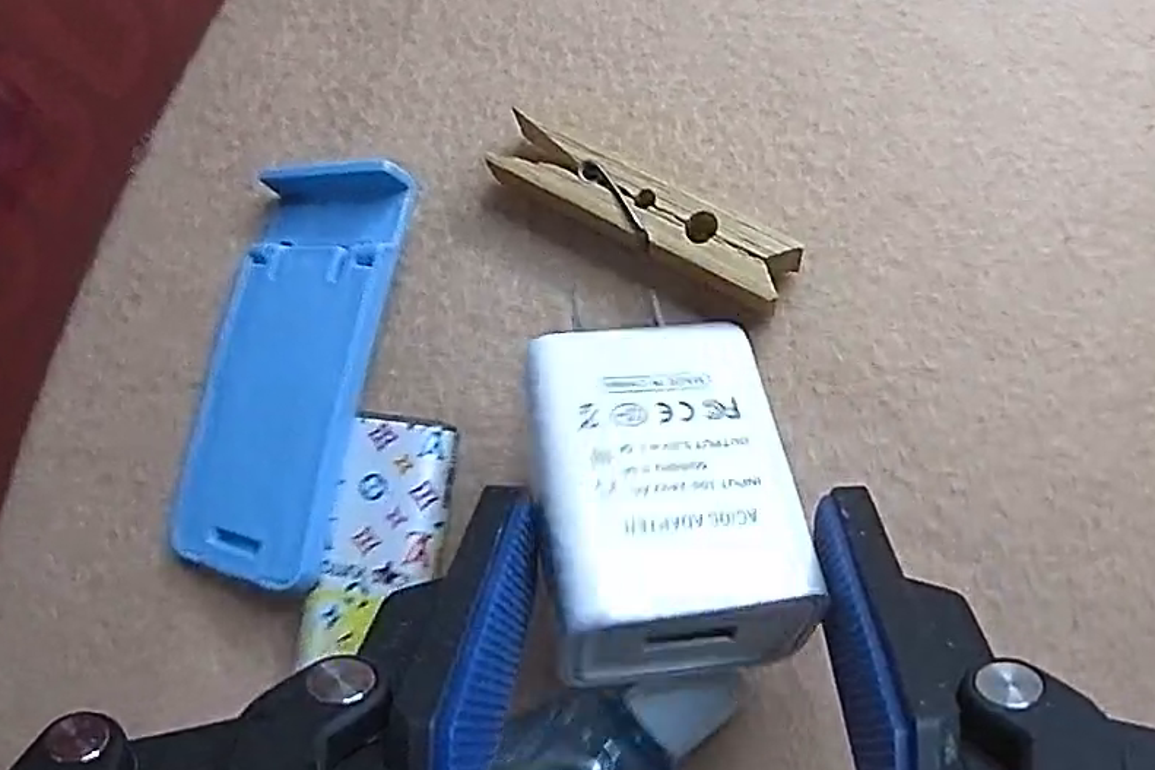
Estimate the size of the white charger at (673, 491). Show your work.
True size ≈ 4.8 cm
Edges: (651, 328), (698, 671)
Size in the image = √((698 − 651)² + (671 − 328)²) = 346 px
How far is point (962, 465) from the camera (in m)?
0.147
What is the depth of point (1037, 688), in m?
0.075
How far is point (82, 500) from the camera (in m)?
0.152
